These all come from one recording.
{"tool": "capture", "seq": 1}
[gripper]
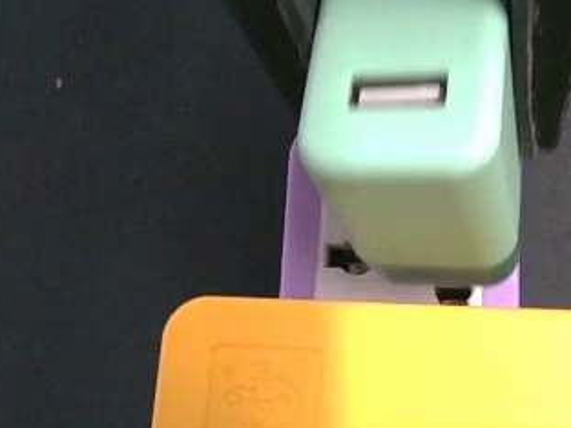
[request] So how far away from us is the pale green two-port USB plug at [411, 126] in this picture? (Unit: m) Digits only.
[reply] 0.087
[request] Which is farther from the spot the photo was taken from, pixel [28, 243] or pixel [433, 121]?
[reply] pixel [28, 243]
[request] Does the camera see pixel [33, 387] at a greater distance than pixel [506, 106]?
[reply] Yep
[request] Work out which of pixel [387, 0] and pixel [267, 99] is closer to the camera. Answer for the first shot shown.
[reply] pixel [387, 0]
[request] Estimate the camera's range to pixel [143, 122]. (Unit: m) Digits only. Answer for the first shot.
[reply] 0.203
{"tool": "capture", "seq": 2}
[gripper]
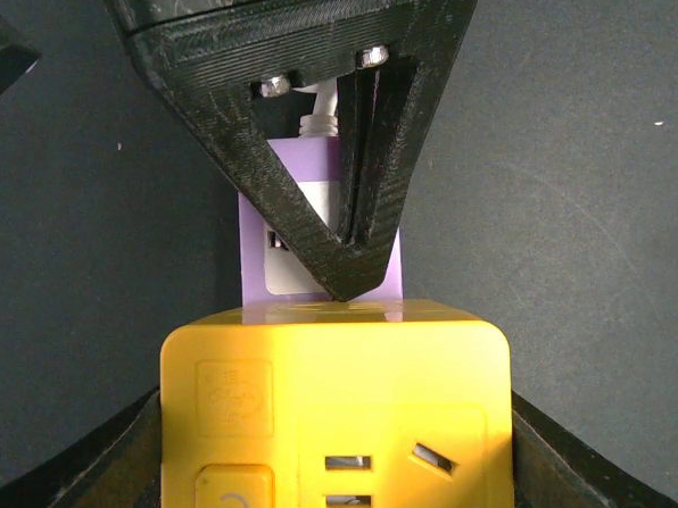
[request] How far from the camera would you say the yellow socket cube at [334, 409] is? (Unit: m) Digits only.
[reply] 0.073
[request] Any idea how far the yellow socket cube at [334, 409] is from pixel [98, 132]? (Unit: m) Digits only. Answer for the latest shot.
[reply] 0.150
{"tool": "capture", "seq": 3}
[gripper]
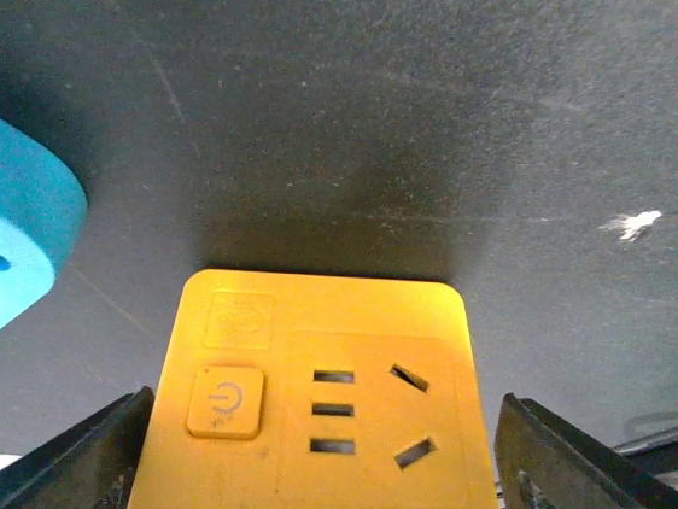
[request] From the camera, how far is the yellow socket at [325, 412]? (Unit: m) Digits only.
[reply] 0.082
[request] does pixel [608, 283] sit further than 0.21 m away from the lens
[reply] Nope
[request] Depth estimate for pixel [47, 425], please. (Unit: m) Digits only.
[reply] 0.192
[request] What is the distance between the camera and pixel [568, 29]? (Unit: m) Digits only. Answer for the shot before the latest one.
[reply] 0.164
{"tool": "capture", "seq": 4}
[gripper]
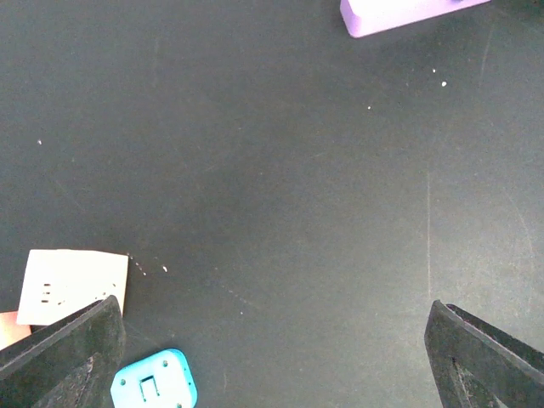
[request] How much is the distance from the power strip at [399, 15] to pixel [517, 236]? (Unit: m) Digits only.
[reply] 0.244
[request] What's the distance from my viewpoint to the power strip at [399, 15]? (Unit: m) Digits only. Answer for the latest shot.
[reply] 0.339
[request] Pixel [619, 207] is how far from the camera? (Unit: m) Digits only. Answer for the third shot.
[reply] 0.087
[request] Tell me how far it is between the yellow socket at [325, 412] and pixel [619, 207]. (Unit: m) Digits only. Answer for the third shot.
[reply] 0.064
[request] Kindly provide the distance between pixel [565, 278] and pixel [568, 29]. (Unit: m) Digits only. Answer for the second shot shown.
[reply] 0.092
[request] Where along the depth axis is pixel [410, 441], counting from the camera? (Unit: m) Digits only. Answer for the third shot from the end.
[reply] 0.080
